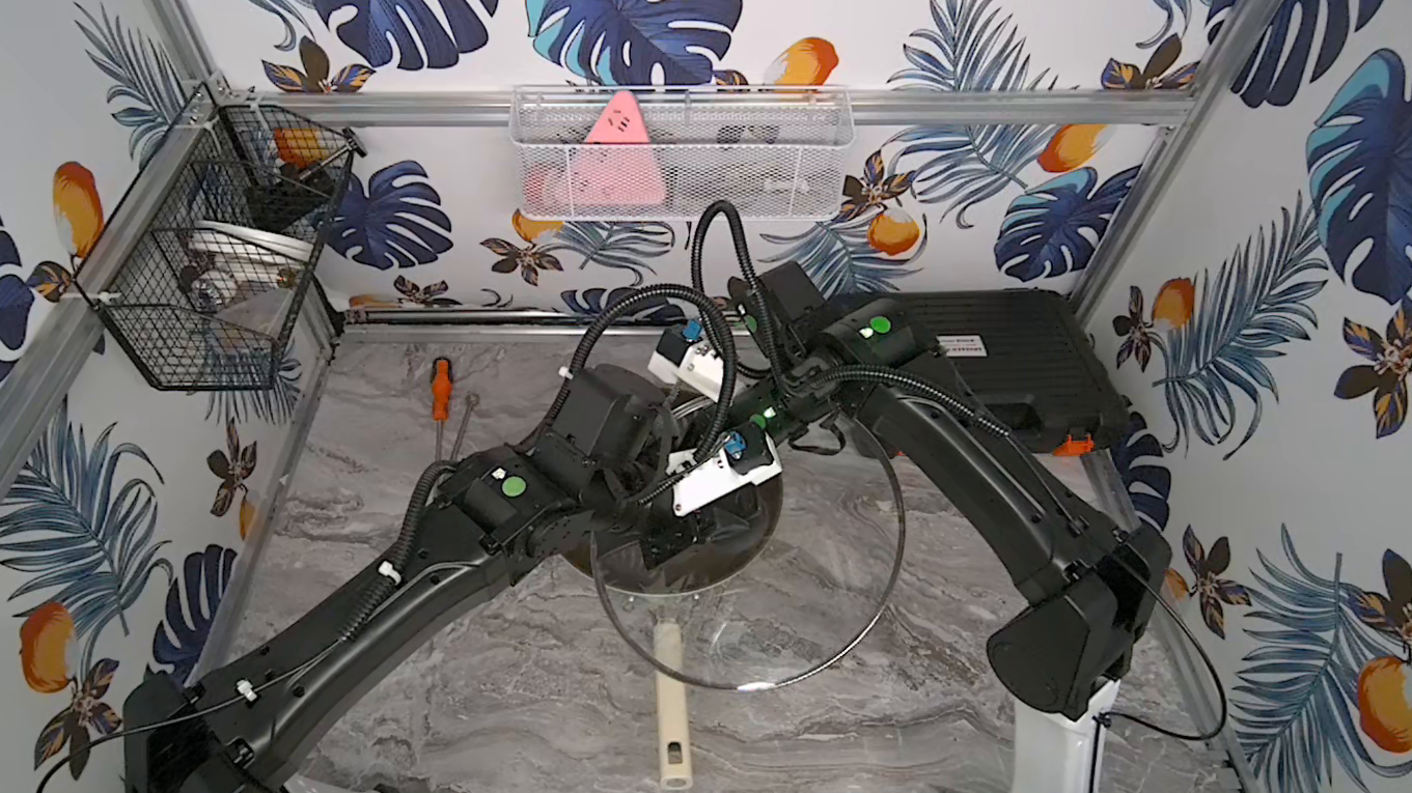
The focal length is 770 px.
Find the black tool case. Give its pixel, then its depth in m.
(1027, 344), 1.134 m
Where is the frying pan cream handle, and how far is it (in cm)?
(668, 642), 83.3 cm
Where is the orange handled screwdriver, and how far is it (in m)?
(442, 386), 1.150 m
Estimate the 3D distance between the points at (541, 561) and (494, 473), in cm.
6.7
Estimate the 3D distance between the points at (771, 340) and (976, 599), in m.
0.53
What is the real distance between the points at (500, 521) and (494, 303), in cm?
86.0
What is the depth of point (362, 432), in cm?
112.7
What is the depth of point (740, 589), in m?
0.97
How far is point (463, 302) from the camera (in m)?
1.30
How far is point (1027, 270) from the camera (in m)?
1.19
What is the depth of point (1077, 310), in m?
1.19
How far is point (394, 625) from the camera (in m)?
0.46
